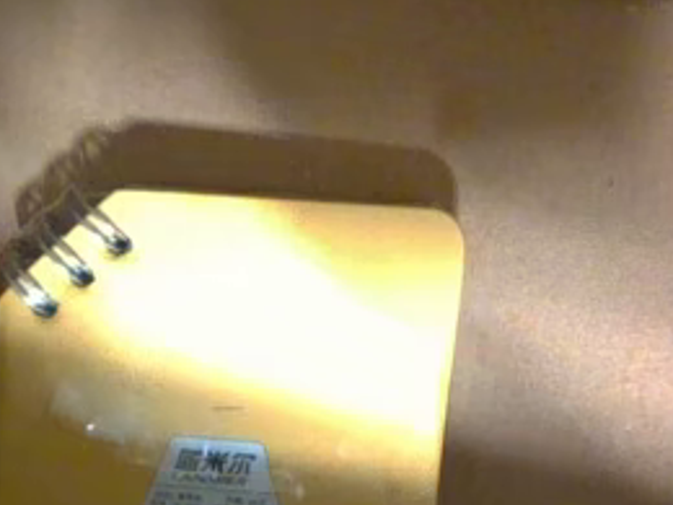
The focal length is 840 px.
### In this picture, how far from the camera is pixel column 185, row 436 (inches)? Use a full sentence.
The estimated depth of pixel column 185, row 436 from the camera is 5.8 in.

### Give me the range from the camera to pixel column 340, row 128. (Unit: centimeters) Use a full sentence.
Pixel column 340, row 128 appears at a camera distance of 15.6 cm.

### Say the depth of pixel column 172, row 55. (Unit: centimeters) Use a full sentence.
The depth of pixel column 172, row 55 is 15.2 cm.

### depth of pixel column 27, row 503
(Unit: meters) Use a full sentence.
Pixel column 27, row 503 is at a depth of 0.145 m.

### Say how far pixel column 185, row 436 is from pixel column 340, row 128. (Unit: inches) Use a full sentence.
The estimated distance from pixel column 340, row 128 to pixel column 185, row 436 is 2.4 in.

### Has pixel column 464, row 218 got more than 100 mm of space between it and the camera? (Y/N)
Y.

